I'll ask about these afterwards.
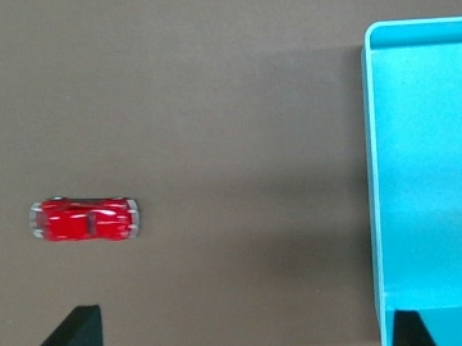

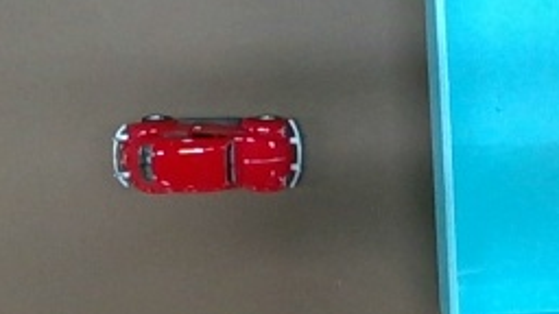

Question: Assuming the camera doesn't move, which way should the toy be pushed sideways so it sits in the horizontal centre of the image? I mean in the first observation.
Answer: right

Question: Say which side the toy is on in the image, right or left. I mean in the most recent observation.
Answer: left

